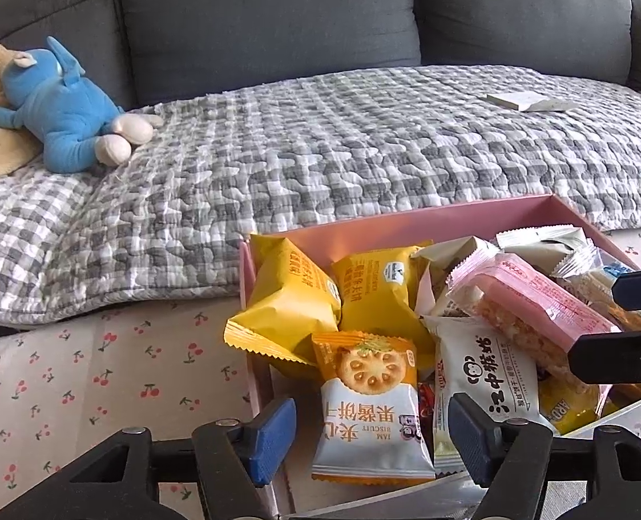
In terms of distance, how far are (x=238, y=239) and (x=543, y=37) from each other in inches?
31.89

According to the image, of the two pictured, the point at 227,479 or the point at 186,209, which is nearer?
the point at 227,479

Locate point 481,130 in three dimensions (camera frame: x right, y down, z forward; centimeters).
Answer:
(15.1, -12.8, 37.8)

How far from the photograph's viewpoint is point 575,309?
174 mm

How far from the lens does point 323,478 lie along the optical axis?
148mm

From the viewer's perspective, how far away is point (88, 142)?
50.2 centimetres

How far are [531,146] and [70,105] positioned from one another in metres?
0.592

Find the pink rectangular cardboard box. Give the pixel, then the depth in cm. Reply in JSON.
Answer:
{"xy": [430, 223], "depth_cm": 30.3}

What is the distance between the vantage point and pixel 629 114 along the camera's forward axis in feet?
1.498

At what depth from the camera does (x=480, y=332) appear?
194mm

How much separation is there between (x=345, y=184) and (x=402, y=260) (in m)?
0.115

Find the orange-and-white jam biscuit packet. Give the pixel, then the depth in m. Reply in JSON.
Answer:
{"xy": [371, 411], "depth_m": 0.162}

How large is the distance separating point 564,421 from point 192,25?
78.7 centimetres

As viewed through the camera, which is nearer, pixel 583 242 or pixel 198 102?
pixel 583 242

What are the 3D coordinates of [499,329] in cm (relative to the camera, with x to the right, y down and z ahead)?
(8.8, 3.4, 19.5)

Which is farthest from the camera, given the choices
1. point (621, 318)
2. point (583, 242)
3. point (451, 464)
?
point (583, 242)

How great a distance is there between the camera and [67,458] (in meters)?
0.209

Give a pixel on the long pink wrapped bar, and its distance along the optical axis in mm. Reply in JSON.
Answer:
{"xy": [532, 315], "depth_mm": 173}

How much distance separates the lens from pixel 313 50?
70.5 cm

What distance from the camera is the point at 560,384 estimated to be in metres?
0.173
